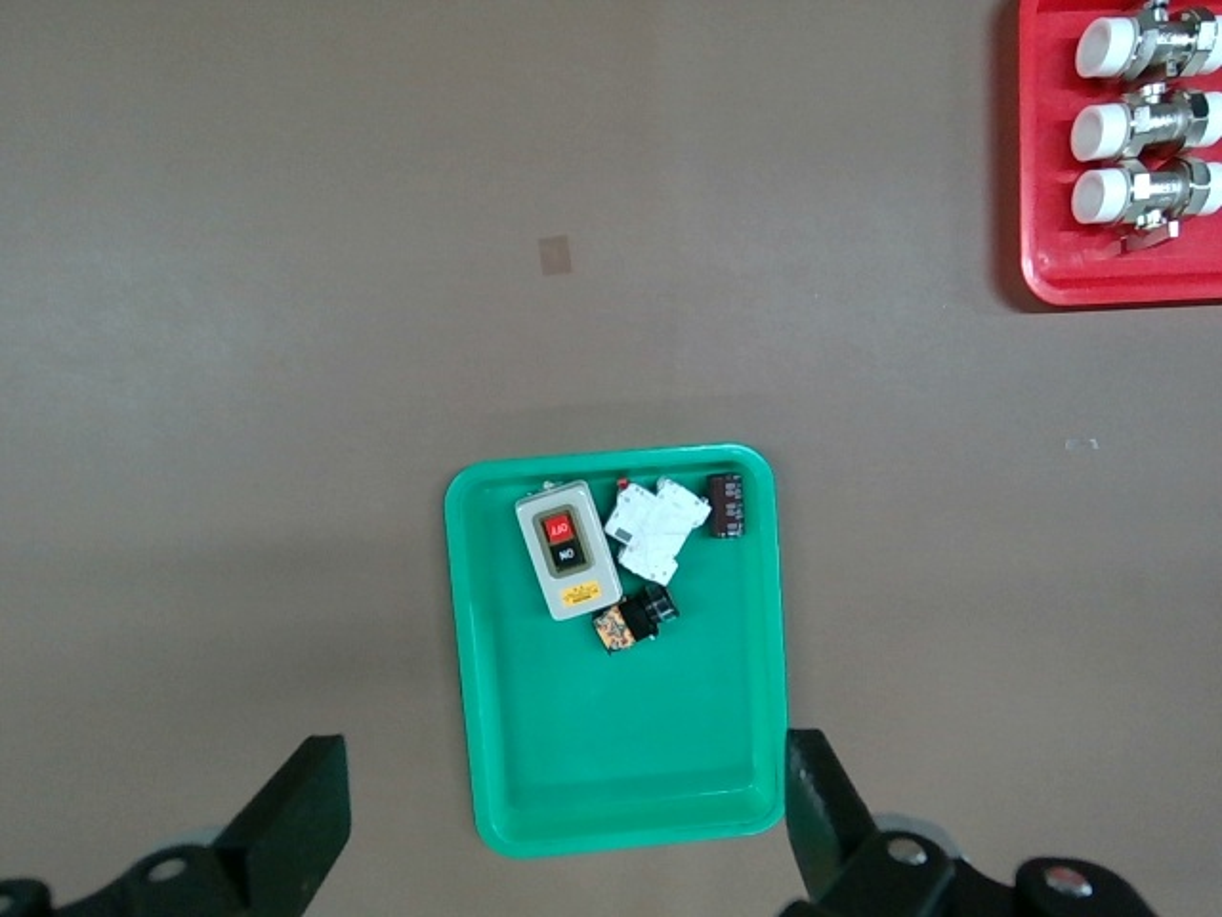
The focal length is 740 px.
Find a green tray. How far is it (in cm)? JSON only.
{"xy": [652, 744], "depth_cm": 63.9}
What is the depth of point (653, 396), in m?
0.611
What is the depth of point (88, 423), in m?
0.589
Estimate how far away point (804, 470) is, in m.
0.623
